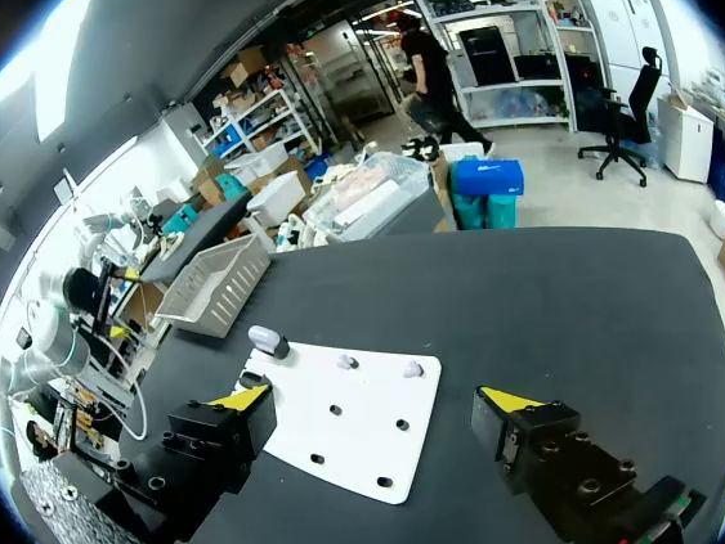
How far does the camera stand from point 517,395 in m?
0.207

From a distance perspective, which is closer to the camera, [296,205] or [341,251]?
[341,251]

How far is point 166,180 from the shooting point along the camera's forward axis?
12.035 feet

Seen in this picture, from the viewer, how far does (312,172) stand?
319.2 cm

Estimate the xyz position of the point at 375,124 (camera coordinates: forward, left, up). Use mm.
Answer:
(4558, -211, 2788)

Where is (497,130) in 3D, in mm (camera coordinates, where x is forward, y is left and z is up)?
(2477, -1480, 1623)

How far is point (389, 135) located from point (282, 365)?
401.8cm

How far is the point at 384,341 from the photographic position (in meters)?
0.325

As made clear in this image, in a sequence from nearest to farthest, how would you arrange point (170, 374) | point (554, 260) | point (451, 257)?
1. point (554, 260)
2. point (451, 257)
3. point (170, 374)

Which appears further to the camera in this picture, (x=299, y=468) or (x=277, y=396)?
(x=277, y=396)

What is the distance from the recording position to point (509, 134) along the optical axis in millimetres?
2323

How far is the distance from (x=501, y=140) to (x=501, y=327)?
9.087 feet

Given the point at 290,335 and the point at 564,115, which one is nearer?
the point at 290,335

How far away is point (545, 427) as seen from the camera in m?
0.056

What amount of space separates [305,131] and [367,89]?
91.73 inches

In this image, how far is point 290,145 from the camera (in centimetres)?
347.3

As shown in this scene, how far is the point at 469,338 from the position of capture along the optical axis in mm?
275

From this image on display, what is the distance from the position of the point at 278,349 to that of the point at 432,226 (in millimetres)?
653

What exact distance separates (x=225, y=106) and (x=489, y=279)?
14.318 feet

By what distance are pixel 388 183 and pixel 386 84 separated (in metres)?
4.795

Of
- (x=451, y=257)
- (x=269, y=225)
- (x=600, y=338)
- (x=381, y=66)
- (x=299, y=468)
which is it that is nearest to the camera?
(x=600, y=338)

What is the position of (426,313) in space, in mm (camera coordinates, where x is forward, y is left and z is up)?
(327, -80, -51)

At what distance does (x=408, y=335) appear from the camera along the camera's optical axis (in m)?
0.316
